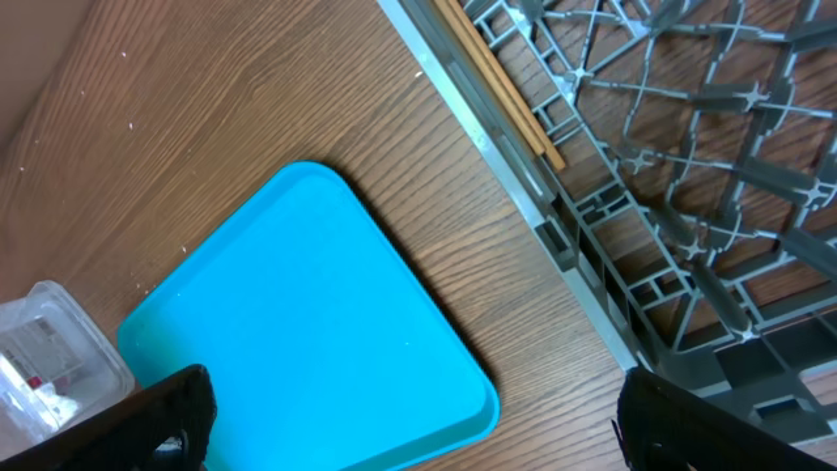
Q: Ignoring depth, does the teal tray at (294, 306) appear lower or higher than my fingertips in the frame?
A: higher
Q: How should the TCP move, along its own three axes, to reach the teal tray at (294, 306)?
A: 125 millimeters to the left, 176 millimeters down and 290 millimeters forward
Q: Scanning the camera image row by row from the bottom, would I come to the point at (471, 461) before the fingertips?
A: yes
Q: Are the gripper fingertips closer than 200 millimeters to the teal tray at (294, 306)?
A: no
